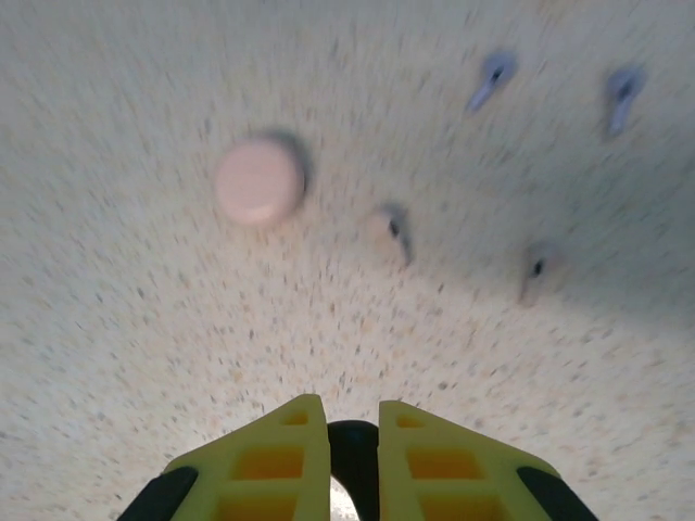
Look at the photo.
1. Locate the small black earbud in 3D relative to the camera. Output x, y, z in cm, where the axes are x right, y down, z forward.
(0.1, 4.0, 8.9)
